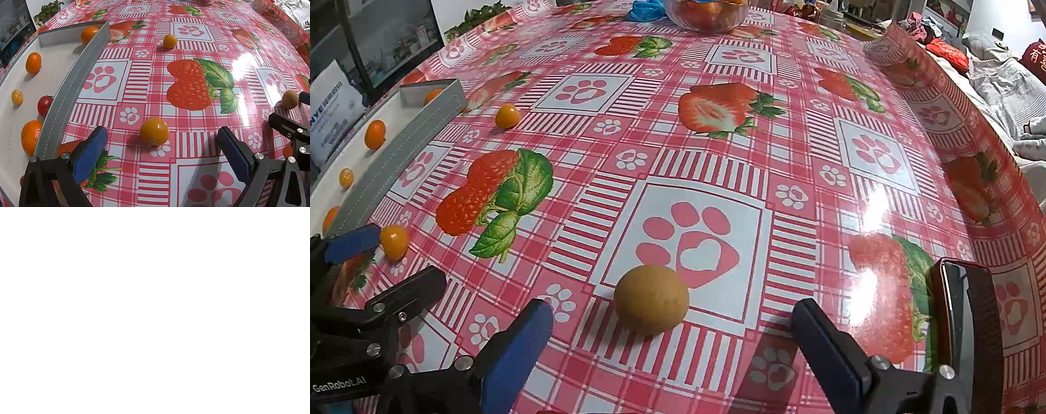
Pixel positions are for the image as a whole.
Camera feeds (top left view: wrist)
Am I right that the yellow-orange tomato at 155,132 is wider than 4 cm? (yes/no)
no
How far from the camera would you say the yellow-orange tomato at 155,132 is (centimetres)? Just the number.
9.6
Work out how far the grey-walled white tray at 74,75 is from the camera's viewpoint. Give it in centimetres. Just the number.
12.5
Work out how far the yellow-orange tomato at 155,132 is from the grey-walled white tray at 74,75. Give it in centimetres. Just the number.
10.7
